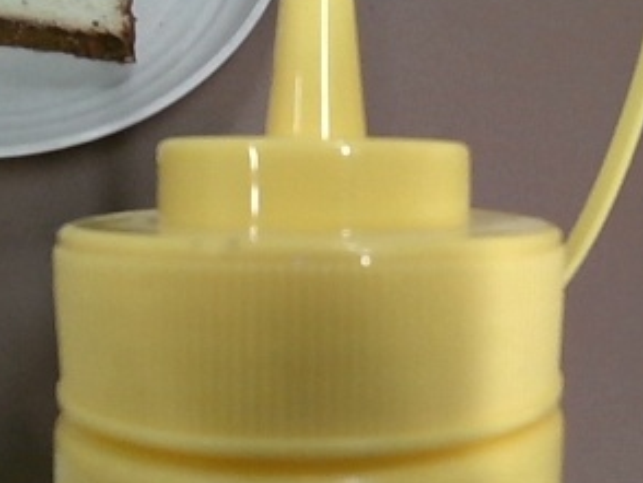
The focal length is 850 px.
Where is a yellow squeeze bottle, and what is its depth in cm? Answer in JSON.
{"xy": [311, 429], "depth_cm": 7.4}
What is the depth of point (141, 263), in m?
0.08
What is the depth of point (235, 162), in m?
0.08
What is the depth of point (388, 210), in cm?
8.3
